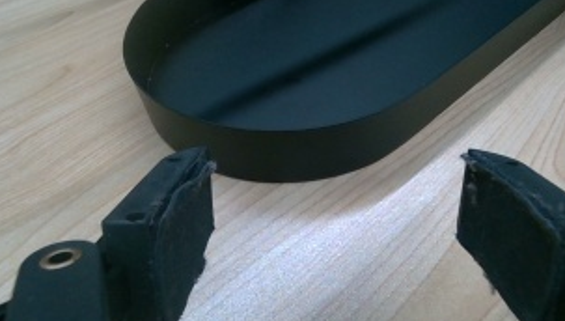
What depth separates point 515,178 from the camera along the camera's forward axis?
0.08m

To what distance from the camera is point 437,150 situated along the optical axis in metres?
0.17

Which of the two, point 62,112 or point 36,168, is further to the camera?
point 62,112

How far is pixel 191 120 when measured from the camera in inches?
5.92

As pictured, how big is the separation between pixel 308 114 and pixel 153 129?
73 mm

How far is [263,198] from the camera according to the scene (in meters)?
0.16

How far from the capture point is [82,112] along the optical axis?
203mm

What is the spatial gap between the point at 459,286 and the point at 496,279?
0.06 m

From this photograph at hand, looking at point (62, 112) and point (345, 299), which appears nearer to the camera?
point (345, 299)

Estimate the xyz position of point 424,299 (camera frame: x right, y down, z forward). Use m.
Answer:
(0.046, 0.045, 0.131)

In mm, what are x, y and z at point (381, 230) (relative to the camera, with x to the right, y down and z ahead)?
(37, 26, 149)

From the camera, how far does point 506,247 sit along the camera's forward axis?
0.260 feet

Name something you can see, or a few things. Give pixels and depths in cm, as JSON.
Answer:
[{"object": "oval black tray", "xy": [349, 41], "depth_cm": 22.4}]

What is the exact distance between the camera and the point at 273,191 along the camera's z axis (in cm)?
16.4

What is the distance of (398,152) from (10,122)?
0.613 feet

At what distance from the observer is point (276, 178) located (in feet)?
0.54

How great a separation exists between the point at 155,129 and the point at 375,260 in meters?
0.11

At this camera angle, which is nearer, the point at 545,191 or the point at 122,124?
the point at 545,191
